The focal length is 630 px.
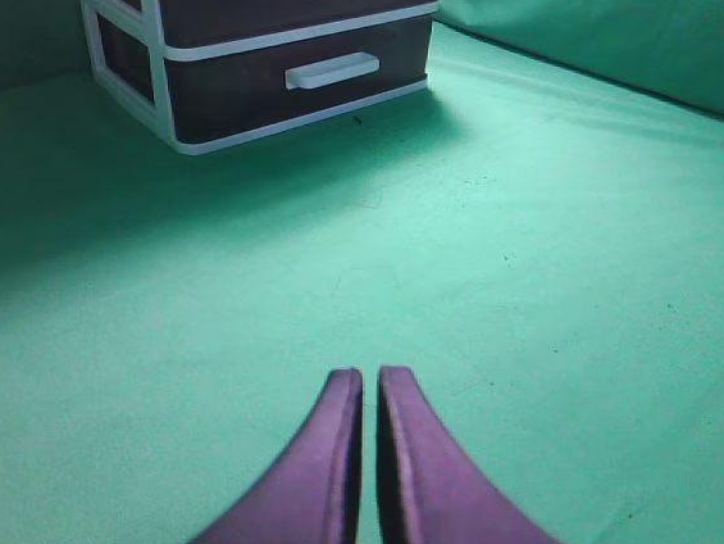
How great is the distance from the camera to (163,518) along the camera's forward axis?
12.68 inches

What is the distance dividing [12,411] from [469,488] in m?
0.360

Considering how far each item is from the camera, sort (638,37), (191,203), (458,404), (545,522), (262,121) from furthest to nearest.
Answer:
(638,37) > (262,121) > (191,203) > (458,404) > (545,522)

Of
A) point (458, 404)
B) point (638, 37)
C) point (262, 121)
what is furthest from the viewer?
point (638, 37)

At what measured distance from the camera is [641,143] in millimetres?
691

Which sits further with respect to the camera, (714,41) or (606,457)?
(714,41)

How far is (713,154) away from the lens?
680mm

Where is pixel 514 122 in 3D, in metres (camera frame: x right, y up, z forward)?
(0.173, 0.170, 0.712)

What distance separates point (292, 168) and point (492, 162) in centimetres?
20.2

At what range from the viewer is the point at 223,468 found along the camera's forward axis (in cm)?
34.6

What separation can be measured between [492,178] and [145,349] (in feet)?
1.183

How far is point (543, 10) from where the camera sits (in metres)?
0.842

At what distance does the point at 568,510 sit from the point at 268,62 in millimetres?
471

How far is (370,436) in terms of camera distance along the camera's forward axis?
10.6cm

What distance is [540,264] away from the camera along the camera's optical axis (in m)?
0.505

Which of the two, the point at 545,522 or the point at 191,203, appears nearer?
the point at 545,522

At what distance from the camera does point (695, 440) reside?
0.379 m

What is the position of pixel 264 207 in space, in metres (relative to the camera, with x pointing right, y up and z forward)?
(-0.085, 0.056, 0.546)

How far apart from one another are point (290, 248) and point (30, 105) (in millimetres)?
364

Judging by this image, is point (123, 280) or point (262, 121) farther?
point (262, 121)

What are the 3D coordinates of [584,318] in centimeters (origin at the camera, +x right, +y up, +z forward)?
(16.1, -3.4, 45.8)

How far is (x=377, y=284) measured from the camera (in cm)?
47.4

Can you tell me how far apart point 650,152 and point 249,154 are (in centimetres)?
42.2
